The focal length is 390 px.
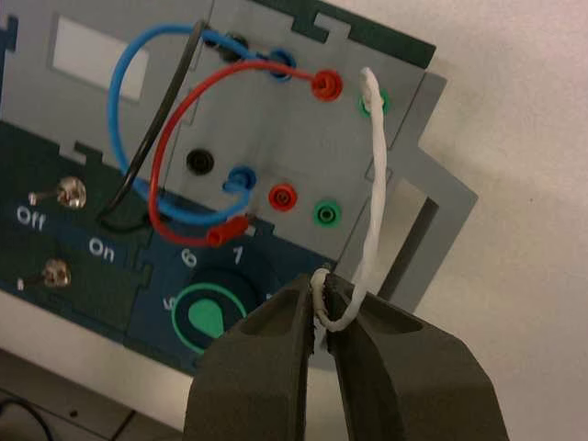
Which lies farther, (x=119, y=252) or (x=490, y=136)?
(x=490, y=136)

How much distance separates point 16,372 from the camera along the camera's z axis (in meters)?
0.538

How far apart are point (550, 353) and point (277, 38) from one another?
29.6cm

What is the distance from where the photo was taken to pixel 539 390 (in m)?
0.303

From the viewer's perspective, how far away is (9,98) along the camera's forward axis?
0.209 metres

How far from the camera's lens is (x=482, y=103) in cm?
24.8

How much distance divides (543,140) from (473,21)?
3.45 inches

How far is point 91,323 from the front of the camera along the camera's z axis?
0.246 m

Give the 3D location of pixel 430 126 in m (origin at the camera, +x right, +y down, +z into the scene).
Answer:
(0.091, -0.063, 0.258)

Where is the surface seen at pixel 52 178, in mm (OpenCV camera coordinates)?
(-135, -24, 219)

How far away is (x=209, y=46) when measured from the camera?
0.181 metres

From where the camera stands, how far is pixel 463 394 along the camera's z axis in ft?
0.227

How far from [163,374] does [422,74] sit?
1.096 feet

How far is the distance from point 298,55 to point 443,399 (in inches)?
6.10

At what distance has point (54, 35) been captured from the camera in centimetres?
19.4

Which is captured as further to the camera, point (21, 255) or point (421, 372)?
point (21, 255)

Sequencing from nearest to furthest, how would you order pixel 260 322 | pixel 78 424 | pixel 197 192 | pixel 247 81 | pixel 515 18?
pixel 260 322
pixel 247 81
pixel 197 192
pixel 515 18
pixel 78 424

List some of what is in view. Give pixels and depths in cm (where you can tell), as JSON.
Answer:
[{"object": "dark knob", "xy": [209, 312], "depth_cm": 20.2}, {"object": "grey socket panel", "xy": [209, 111], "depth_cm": 19.3}, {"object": "grey handle", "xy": [452, 198], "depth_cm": 18.7}, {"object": "green socket", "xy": [362, 107]}, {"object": "red plug", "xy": [228, 232], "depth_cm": 17.0}]
